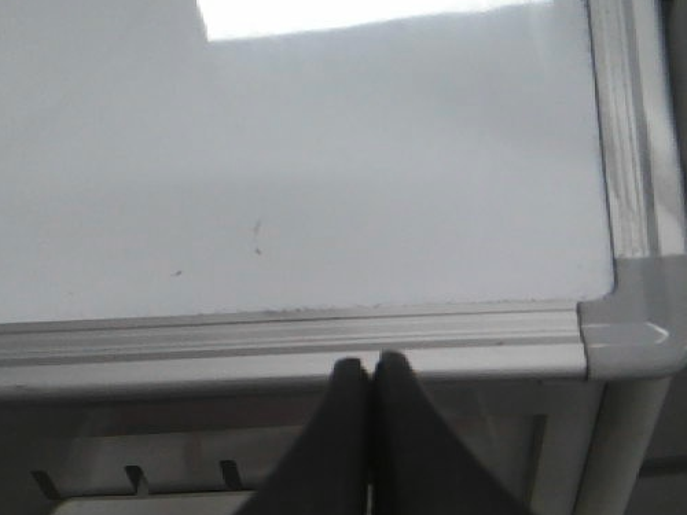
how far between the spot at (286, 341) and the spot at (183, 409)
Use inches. 1.7 inches.
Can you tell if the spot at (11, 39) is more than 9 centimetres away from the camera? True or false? True.
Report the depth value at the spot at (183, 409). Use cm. 20.1 centimetres.
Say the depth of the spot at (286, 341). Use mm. 180 millimetres.
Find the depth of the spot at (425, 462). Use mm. 81 millimetres.
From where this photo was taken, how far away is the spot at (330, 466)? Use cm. 8.1 centimetres.
